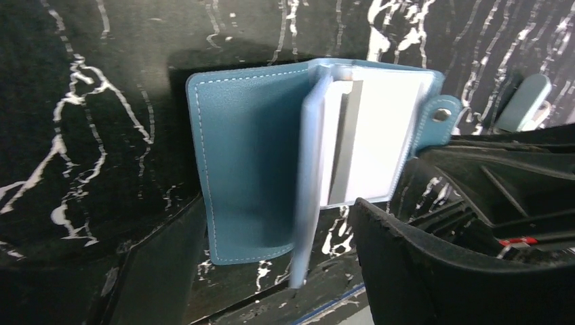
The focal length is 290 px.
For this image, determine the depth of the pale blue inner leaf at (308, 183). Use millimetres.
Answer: 133 mm.
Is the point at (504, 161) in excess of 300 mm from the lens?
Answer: No.
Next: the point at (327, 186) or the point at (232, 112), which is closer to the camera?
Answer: The point at (232, 112).
